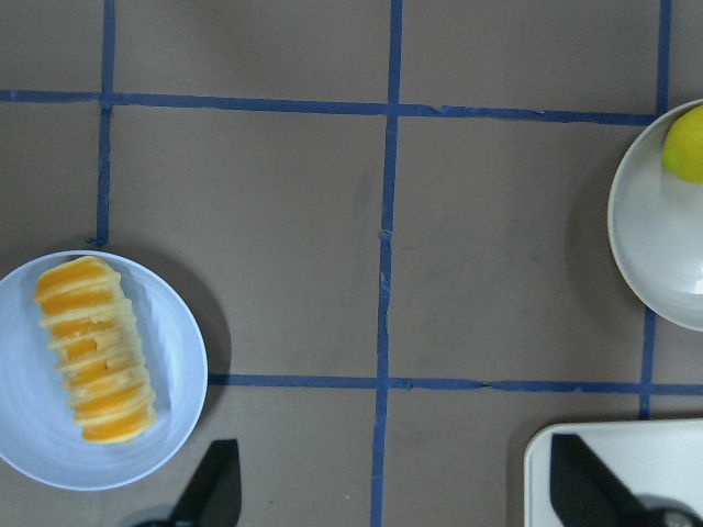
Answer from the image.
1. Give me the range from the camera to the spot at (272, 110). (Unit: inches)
about 17 inches
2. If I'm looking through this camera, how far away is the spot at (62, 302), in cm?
about 39 centimeters
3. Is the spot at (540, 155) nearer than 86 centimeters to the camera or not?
yes
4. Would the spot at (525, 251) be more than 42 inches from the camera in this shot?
no
